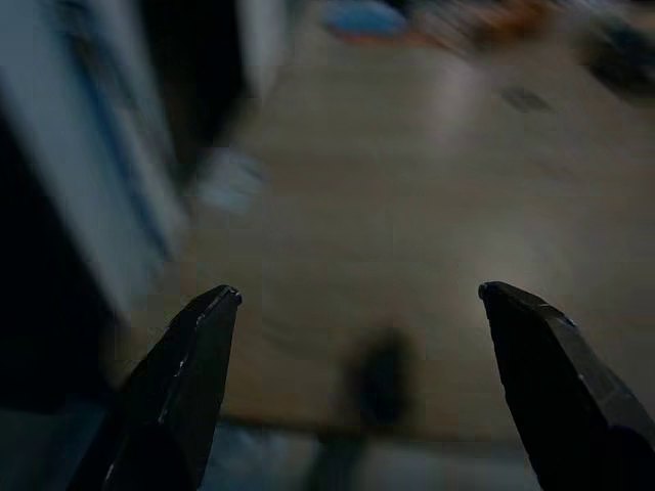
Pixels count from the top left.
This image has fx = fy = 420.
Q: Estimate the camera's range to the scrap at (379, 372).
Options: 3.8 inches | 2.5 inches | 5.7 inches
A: 5.7 inches
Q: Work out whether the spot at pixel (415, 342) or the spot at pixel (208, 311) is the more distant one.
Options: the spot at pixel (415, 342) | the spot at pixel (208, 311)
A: the spot at pixel (415, 342)
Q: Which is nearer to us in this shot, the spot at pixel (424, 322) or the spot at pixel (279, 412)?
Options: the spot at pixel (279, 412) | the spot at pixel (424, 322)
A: the spot at pixel (279, 412)
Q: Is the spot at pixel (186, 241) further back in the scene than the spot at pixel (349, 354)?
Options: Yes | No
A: Yes
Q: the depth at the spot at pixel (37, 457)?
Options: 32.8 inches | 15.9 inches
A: 32.8 inches
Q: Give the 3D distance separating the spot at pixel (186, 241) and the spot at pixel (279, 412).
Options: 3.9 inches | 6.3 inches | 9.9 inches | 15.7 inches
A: 3.9 inches
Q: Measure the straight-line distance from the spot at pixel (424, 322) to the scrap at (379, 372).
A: 1.1 inches
